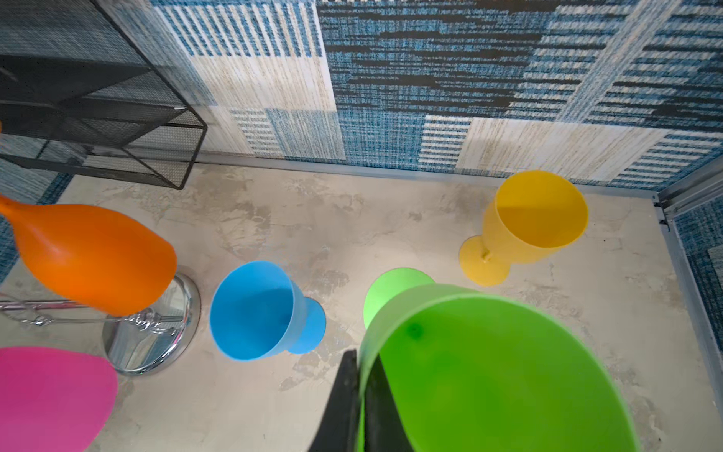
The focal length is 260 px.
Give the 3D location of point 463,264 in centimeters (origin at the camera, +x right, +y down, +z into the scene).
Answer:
(15.8, 5.6, 40.5)

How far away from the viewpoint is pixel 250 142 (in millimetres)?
517

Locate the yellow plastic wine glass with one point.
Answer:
[533,222]

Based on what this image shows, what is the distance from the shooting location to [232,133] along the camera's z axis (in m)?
0.51

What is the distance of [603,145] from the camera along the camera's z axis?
1.275 ft

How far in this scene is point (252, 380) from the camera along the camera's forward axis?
1.216 ft

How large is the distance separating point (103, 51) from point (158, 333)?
411 millimetres

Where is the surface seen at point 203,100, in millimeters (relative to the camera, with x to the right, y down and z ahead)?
(-276, -205, 446)

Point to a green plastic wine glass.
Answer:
(493,373)

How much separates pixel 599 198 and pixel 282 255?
53.4 cm

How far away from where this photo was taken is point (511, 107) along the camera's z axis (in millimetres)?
362

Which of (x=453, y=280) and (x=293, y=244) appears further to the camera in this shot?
(x=293, y=244)

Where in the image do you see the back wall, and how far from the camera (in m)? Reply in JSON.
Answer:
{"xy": [434, 94], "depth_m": 0.366}

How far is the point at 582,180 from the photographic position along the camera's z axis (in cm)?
45.4

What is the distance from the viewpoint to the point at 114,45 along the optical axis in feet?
1.23

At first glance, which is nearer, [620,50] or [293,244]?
[620,50]

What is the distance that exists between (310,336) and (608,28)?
49.1 cm

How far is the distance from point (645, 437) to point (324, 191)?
0.53m

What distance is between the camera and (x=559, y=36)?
0.918 feet

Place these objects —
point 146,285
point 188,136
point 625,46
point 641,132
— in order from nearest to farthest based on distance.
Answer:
1. point 146,285
2. point 625,46
3. point 641,132
4. point 188,136
